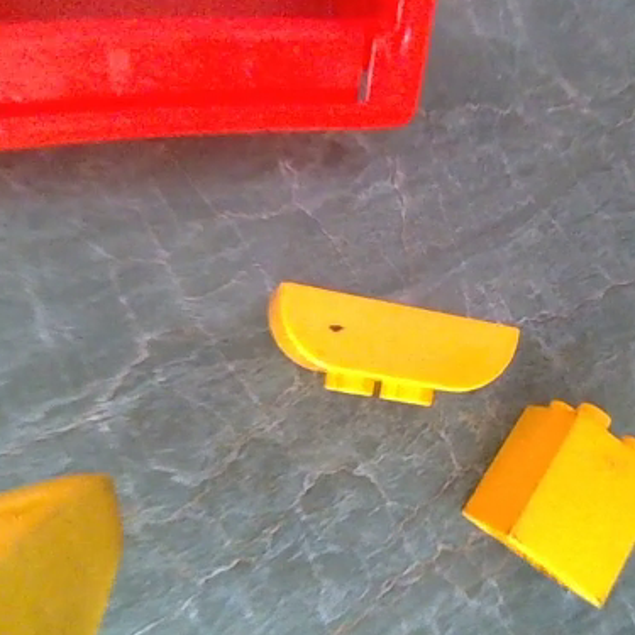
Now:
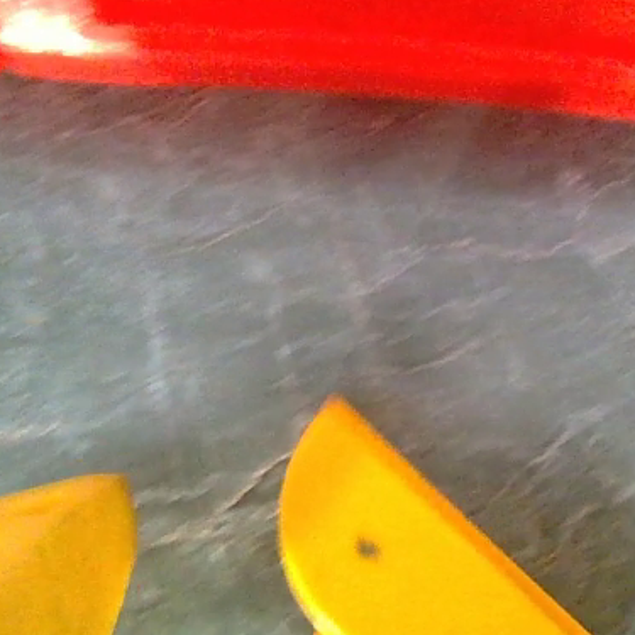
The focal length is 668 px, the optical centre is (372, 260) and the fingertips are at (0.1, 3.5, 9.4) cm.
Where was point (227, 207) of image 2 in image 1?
[69, 216]
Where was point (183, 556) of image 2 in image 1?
[82, 433]
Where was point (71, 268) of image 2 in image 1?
out of view
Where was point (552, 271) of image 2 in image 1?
[282, 222]
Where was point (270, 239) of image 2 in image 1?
[101, 232]
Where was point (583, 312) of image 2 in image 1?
[304, 243]
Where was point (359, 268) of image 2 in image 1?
[163, 240]
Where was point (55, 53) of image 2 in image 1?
out of view
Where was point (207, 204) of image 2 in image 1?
[55, 216]
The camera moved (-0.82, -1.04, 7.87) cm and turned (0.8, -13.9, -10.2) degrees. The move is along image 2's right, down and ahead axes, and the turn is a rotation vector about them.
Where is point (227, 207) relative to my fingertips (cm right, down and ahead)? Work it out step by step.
In image 1: (69, 216)
Lens distortion: small
With the camera's turn undone = (69, 216) rotated by (-0.8, 13.9, 10.2) degrees = (258, 193)
Parallax in x = 258 - 227 = 31 px
Pixels from centre = 258 - 372 = -114 px
Depth = (focal length * move right - pixels from centre * move ahead) / parallax = (668 * (-0.82) - (-114) * 7.87) / 31 = (-547.76 - (-897.18)) / 31 = 349.42 / 31 = 11.3 cm
Right of the camera = (x - centre x) * depth / focal length = (227 - 372) * 11.3 / 668 = -2.5 cm
Down from the camera = (y - centre y) * depth / focal length = (207 - 260) * 11.3 / 668 = -0.9 cm
Offset = (right, down, depth) - fingertips = (-2.5, -0.9, 11.3) - (0.1, 3.5, 9.4) = (-2.6, -4.4, 1.9) cm
Is that point where the fingertips would close? no
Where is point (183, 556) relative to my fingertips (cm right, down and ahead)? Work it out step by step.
In image 1: (82, 433)
Lens distortion: small
With the camera's turn undone = (82, 433) rotated by (-0.8, 13.9, 10.2) degrees = (234, 393)
Parallax in y = 393 - 556 = -163 px
Pixels from centre = 393 - 260 = 133 px
Depth = (focal length * move down - pixels from centre * move ahead) / parallax = (668 * (-1.04) - 133 * 7.87) / (-163) = (-694.72 - 1046.71) / (-163) = -1741.43 / (-163) = 10.7 cm
Right of the camera = (x - centre x) * depth / focal length = (183 - 372) * 10.7 / 668 = -3.0 cm
Down from the camera = (y - centre y) * depth / focal length = (556 - 260) * 10.7 / 668 = 4.7 cm
Offset = (right, down, depth) - fingertips = (-3.0, 4.7, 10.7) - (0.1, 3.5, 9.4) = (-3.1, 1.2, 1.3) cm
Is that point where the fingertips would close? maybe
